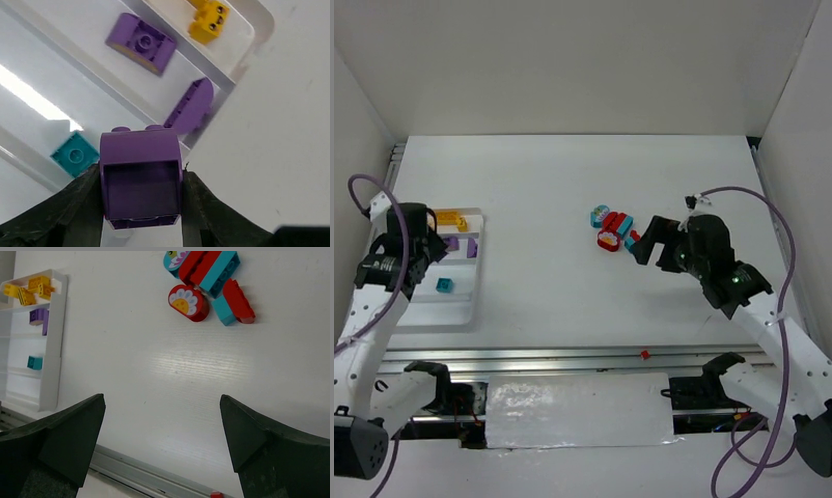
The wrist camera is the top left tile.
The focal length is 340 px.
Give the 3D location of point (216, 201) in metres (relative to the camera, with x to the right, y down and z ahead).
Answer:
(0.016, 0.024, 0.103)

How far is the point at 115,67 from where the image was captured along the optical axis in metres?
0.33

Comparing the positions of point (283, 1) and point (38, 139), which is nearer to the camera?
point (38, 139)

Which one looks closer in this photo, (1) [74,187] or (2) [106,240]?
(1) [74,187]

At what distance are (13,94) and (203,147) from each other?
0.19 m

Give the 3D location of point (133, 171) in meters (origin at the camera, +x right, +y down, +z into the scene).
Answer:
(-0.012, 0.019, 0.135)

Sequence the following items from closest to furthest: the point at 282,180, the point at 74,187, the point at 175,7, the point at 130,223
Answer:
the point at 74,187, the point at 130,223, the point at 175,7, the point at 282,180

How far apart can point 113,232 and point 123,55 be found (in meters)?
0.17

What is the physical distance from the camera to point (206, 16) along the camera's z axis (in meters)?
0.32

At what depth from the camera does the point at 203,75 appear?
13.94 inches

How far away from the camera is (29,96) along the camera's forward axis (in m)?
0.30

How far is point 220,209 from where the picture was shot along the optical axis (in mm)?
96

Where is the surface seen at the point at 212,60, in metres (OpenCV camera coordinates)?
(0.049, -0.065, 0.357)

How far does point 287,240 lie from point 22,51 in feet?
1.01

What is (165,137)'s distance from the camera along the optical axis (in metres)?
0.14

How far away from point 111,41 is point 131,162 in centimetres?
20.4

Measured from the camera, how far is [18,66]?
29.9 centimetres

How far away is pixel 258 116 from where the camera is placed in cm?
37.9

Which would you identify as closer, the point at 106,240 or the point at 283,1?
the point at 106,240

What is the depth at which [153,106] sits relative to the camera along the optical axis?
0.34 metres

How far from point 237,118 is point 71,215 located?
0.989 feet

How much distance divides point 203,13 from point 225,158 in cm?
15.0

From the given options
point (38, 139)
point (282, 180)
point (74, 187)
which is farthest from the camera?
point (282, 180)
